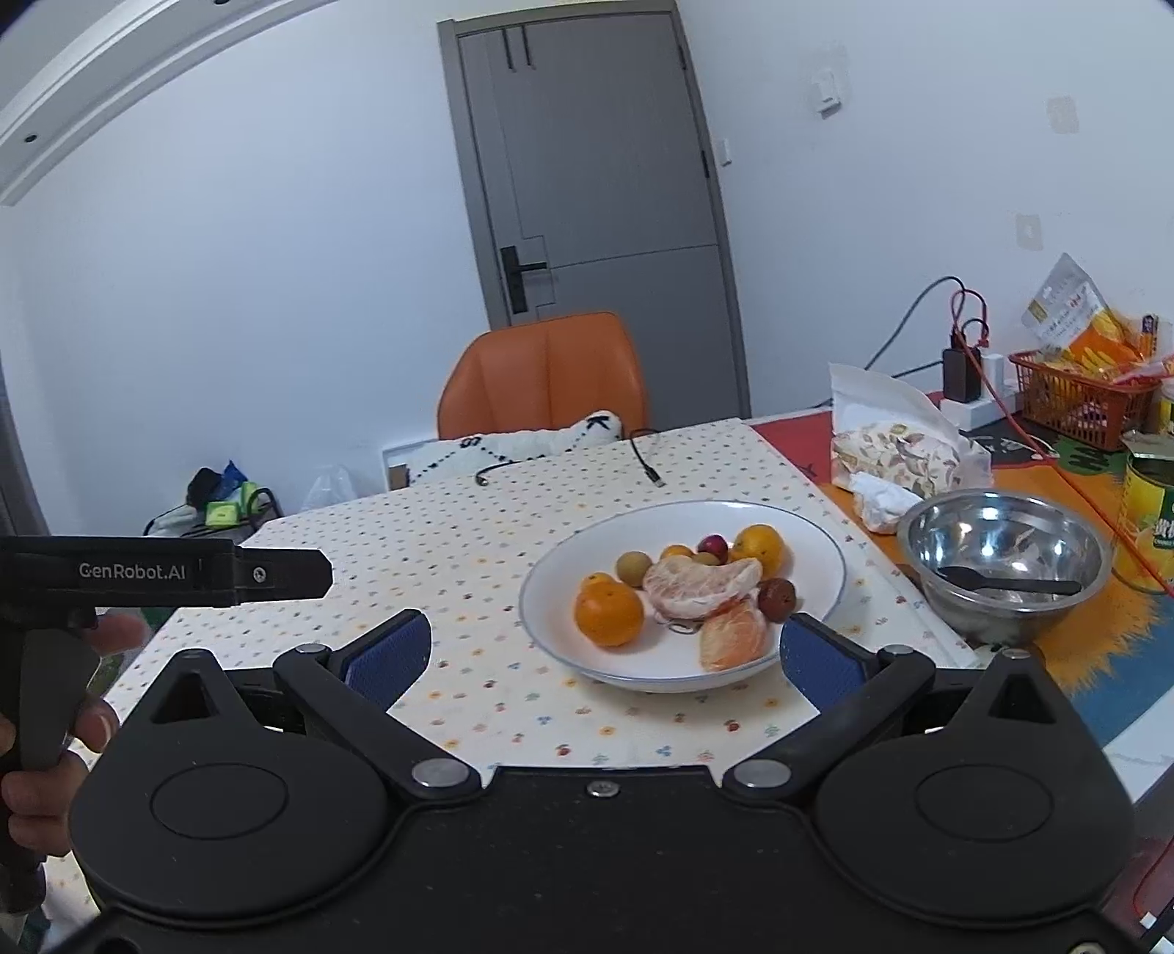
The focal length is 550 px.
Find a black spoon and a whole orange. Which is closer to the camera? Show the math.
Black spoon: pixel (1012, 583), depth ≈ 27.9 cm
Whole orange: pixel (608, 613), depth ≈ 32.2 cm
Comparison: 27.9 < 32.2
Closer: black spoon
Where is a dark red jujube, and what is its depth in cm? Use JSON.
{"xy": [775, 599], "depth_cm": 31.9}
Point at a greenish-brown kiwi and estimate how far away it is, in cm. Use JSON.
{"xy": [632, 565], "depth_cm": 38.9}
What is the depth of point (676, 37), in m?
1.53
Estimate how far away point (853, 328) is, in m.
1.19
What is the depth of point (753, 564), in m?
0.32
